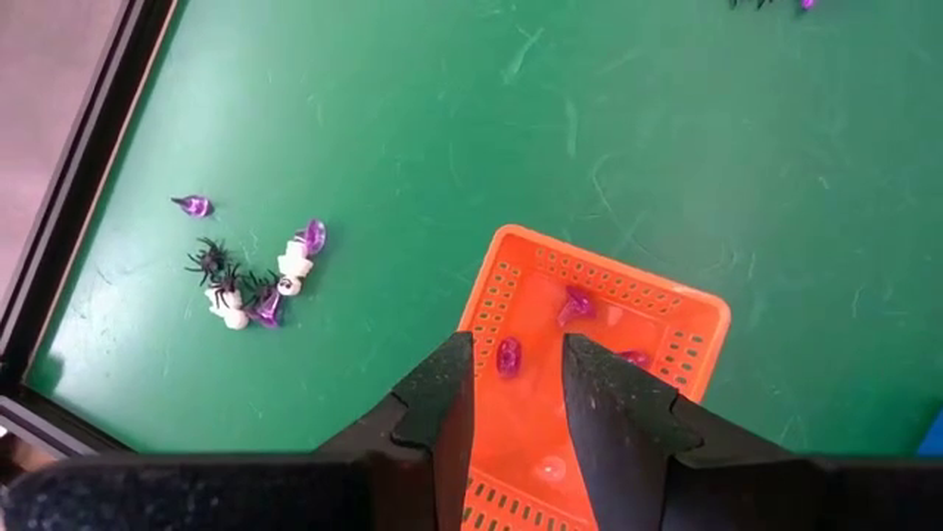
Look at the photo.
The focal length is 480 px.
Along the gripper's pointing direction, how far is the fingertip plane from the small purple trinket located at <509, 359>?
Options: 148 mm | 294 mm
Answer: 148 mm
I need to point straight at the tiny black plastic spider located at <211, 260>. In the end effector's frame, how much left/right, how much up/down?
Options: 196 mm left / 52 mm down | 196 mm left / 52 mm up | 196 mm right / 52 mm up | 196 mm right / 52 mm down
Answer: 196 mm left / 52 mm down
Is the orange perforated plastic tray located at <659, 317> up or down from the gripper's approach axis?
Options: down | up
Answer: down
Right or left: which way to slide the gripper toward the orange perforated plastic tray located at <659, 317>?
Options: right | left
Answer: right
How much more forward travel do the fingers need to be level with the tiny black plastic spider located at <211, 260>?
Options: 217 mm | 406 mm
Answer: 217 mm
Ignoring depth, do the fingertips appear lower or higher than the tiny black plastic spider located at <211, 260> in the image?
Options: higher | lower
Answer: lower
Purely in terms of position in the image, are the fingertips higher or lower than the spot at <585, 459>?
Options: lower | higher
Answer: higher
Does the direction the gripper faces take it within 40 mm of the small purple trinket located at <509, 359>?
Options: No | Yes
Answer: No
